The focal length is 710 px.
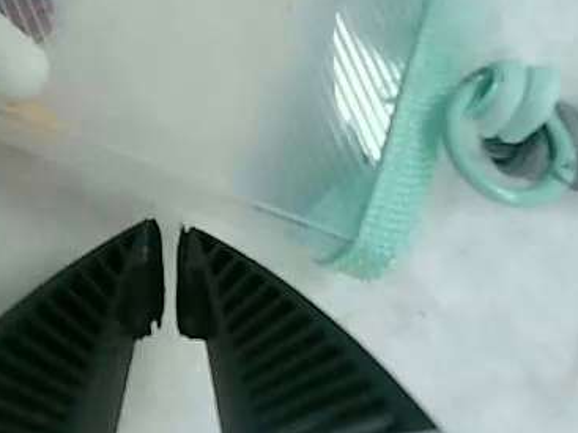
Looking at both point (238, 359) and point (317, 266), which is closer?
point (238, 359)

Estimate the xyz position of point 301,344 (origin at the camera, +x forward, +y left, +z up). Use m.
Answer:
(0.107, -0.002, -0.019)

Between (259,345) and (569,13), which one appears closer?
(259,345)

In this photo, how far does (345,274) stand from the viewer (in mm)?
179

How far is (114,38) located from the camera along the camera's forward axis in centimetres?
15.8

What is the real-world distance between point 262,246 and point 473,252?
2.13 inches

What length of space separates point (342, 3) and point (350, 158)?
0.040 meters

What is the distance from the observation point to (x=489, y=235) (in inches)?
7.33

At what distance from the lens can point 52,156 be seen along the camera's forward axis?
150 millimetres

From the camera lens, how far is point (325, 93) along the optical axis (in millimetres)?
178

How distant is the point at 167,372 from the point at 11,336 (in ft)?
0.196

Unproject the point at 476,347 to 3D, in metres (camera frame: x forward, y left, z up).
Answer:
(0.185, -0.046, -0.032)

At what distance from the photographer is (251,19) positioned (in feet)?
0.558

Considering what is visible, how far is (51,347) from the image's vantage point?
10.5 cm

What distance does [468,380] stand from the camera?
184mm

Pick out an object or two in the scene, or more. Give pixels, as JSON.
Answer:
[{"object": "strap ring", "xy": [500, 123]}]

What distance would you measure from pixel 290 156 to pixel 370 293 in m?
0.039
